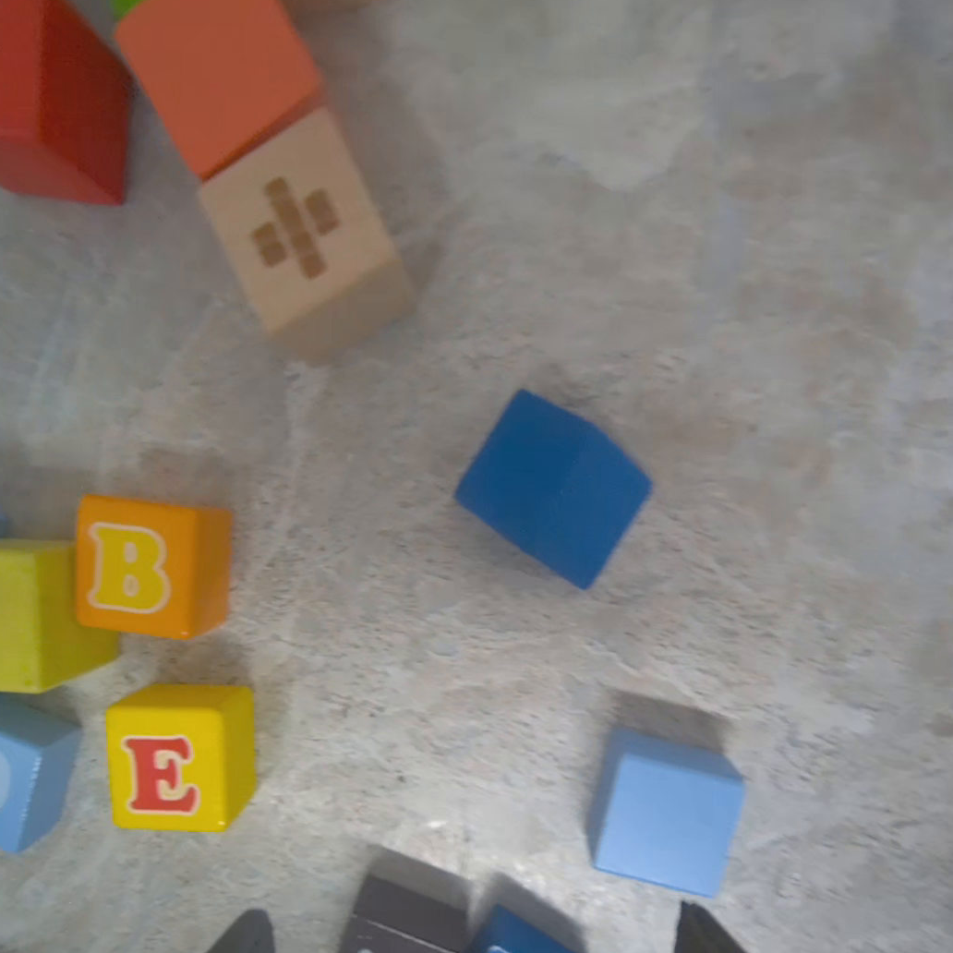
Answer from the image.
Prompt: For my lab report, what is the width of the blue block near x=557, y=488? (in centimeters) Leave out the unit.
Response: 3.8

